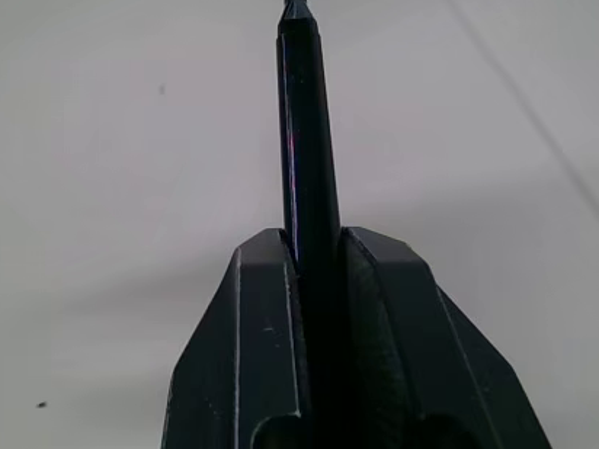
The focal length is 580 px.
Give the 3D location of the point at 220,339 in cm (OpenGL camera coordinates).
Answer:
(-0.9, -1.3, -6.6)

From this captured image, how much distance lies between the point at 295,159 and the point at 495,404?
0.049m

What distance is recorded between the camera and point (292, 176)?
95mm

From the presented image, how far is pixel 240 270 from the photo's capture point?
7.5 centimetres

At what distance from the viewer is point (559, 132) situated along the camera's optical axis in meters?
0.246

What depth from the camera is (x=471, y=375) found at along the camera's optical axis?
6.4 centimetres

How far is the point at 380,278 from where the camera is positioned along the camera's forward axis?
0.073 meters

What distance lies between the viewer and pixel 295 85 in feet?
0.335

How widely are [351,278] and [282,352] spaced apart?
2.4 cm

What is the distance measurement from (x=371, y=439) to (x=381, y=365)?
10mm

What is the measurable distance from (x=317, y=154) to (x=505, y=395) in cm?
4.8

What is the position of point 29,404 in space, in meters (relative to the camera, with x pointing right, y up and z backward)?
(-0.081, -0.054, -0.163)

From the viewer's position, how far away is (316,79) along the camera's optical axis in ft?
0.339

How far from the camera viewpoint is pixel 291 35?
10.7 centimetres
